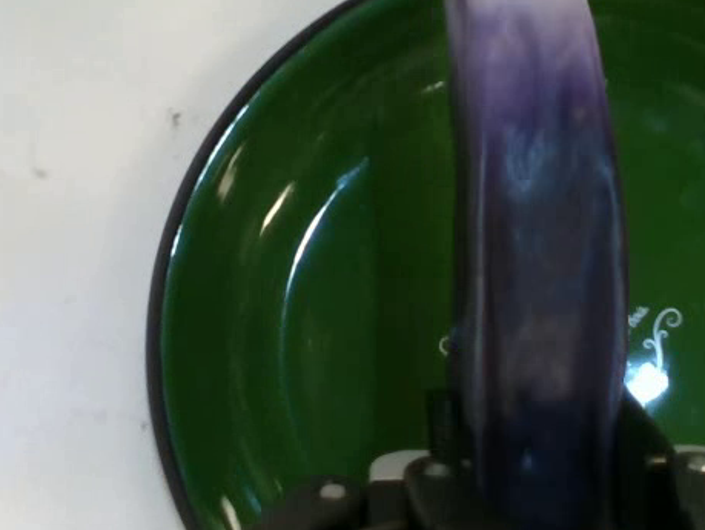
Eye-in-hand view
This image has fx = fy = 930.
> Estimate the camera's range to the purple eggplant near (536, 280). Measure in mm.
156 mm
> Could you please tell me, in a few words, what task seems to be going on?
Placing or picking up an object at a dish
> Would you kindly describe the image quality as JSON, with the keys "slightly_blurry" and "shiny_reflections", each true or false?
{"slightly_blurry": true, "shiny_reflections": true}
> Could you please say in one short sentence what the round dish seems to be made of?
The dish seems to be made of glossy enamel or glazed ceramic.
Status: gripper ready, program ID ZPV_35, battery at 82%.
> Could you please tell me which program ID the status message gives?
The program ID is ZPV_35.
> How far is it from the purple eggplant near (536, 280) over to the green plate near (315, 309), in mm?
128 mm
> Please estimate how far point (254, 39) lies from point (684, 19). Measure in mm.
130 mm
> What is the range offset of the green plate near (315, 309) behind point (607, 234), in mm?
120 mm
